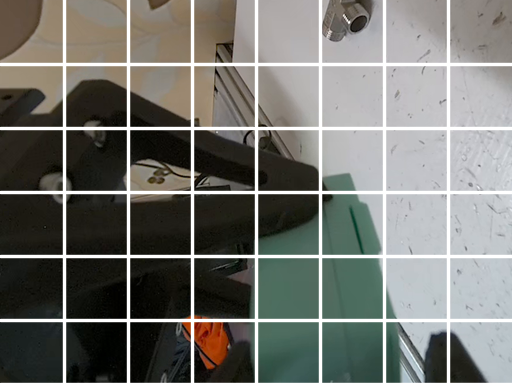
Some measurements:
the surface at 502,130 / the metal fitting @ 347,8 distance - 14.0 centimetres
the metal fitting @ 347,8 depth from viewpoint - 26.6 centimetres
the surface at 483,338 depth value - 22.6 centimetres
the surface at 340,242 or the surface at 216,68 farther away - the surface at 216,68
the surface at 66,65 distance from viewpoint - 59.9 centimetres
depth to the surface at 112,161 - 12.4 centimetres
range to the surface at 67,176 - 10.7 centimetres
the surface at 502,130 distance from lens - 18.4 centimetres
